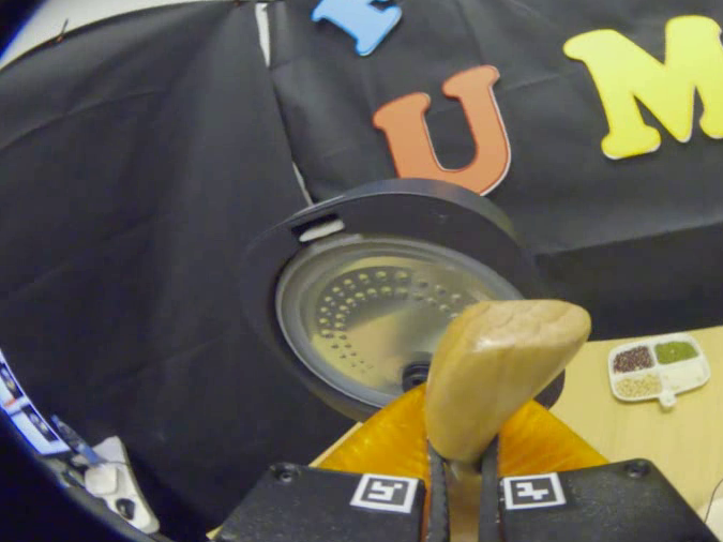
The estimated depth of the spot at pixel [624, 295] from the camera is 21 in.
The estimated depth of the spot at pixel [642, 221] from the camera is 18 in.
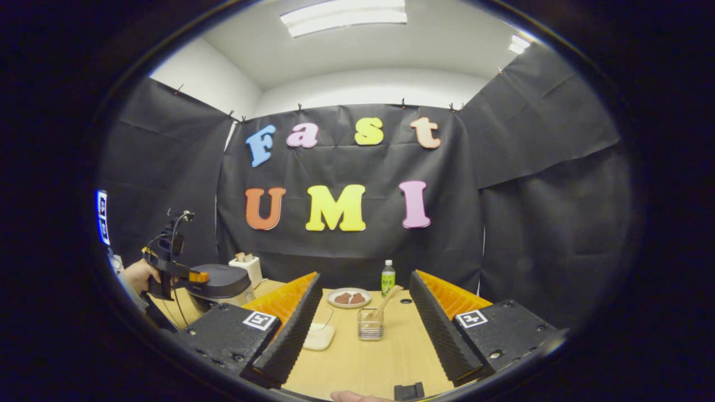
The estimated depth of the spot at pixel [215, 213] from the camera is 40 in.
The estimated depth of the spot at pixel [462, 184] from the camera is 40 in.
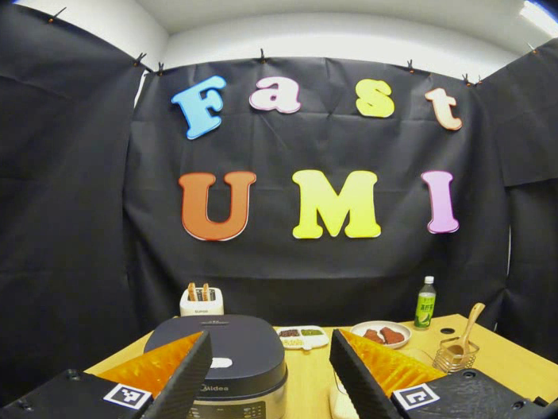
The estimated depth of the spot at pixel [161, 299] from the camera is 35 in.
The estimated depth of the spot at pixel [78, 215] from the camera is 27 in.
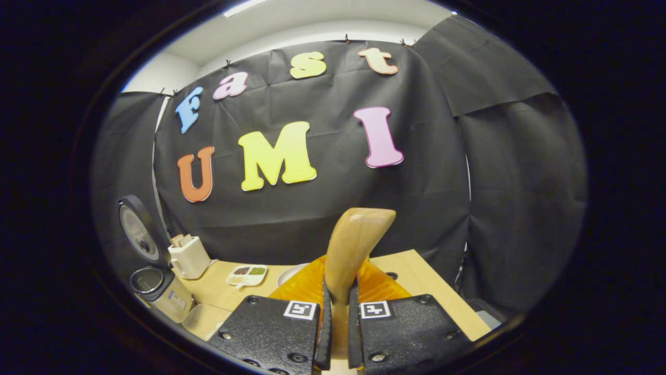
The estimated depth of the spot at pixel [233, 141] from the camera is 27 in.
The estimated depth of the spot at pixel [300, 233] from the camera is 27 in.
